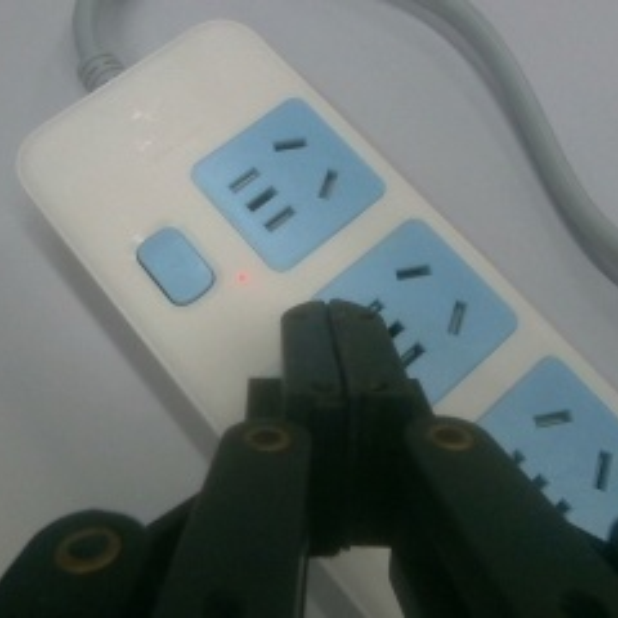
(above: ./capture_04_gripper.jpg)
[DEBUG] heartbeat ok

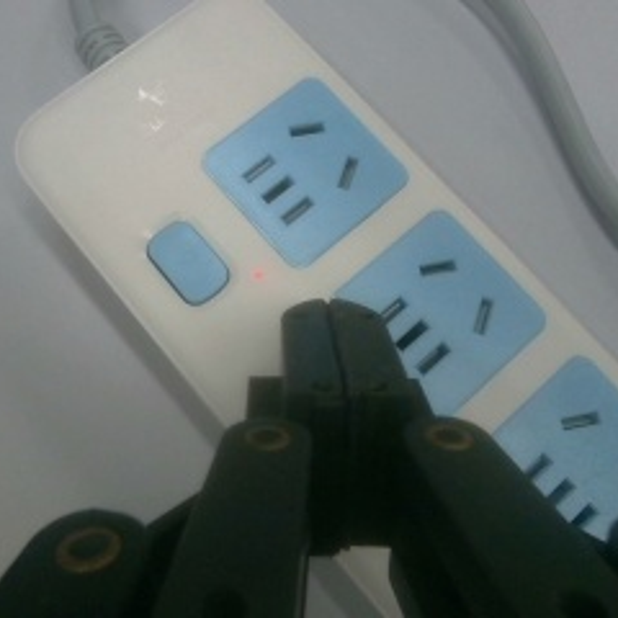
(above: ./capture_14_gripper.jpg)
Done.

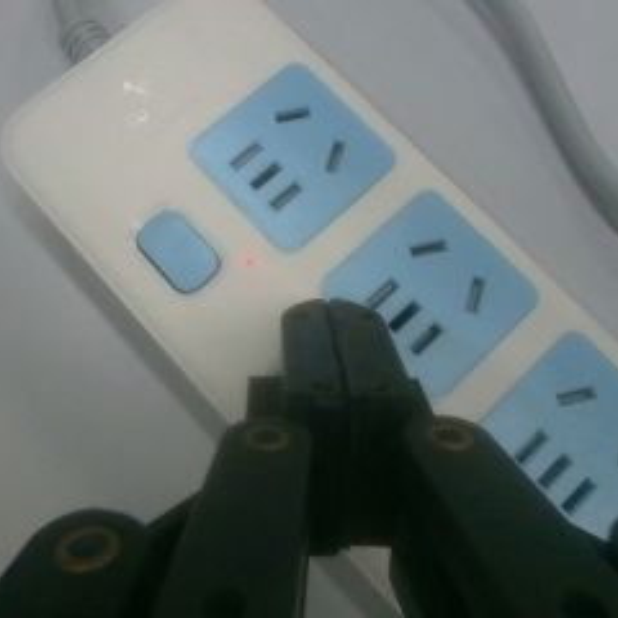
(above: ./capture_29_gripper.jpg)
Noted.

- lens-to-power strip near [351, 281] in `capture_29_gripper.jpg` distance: 4.6 inches
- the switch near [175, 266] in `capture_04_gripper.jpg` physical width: 0.4 inches
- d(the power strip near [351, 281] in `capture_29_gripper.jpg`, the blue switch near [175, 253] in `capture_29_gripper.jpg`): 1.5 inches
